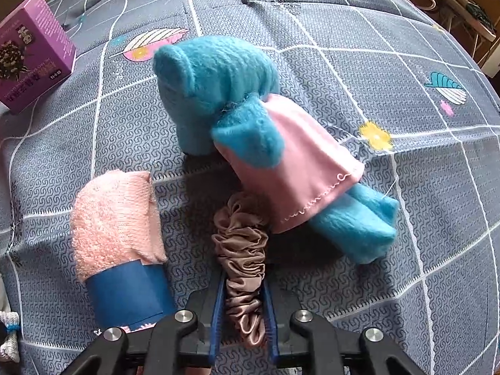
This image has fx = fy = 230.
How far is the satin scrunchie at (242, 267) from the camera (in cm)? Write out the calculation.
Physical span ≈ 6.4 cm
Edges: (237, 330), (241, 192)
Span in pixels = √((241 - 237)² + (330 - 192)²) = 138 px
Depth = focal length · physical span / span in pixels = 230 · 6.4 / 138 = 10.7 cm
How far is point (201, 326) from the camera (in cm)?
7.5
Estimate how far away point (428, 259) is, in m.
0.119
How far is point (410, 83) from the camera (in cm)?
16.2
